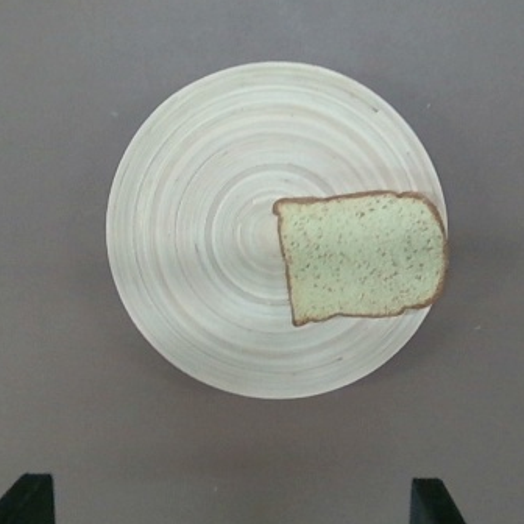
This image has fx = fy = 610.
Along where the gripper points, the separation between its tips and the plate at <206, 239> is 398 millimeters.
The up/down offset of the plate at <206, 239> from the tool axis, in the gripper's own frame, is 47 millimeters up.
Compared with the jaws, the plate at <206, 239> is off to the left.
